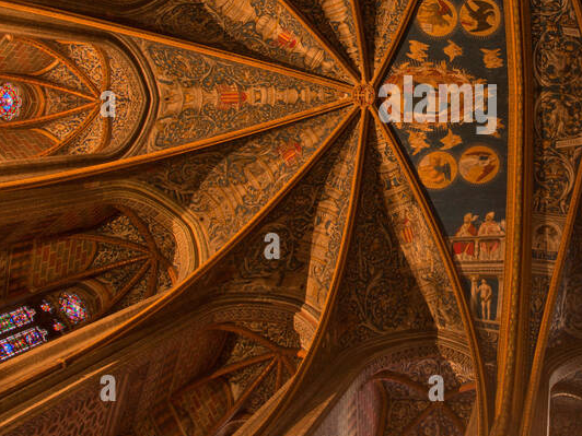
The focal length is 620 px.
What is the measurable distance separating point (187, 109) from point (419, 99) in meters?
3.74

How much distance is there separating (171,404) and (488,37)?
727 cm

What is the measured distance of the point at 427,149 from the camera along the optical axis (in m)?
9.08

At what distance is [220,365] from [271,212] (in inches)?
110

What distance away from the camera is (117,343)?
8.79m

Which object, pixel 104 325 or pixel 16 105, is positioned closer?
pixel 104 325

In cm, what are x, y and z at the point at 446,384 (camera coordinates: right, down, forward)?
(253, 262, 976)

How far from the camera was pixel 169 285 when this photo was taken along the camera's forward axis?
421 inches

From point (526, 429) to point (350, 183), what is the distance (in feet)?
14.2

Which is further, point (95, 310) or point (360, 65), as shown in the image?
point (95, 310)

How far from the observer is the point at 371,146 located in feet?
31.0

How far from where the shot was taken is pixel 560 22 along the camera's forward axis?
8.08 metres

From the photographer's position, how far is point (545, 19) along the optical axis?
320 inches

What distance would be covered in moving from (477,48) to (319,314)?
180 inches

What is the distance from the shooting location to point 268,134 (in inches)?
395

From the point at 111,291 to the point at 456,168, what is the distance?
5.94 meters

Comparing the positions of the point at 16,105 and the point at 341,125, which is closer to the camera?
the point at 341,125

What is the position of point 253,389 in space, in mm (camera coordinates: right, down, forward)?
(-440, 2601, 10224)

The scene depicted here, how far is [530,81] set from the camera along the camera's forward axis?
27.5 feet

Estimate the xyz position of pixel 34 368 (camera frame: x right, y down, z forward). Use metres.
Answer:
(-2.76, 1.66, 8.17)

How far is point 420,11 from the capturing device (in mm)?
8561
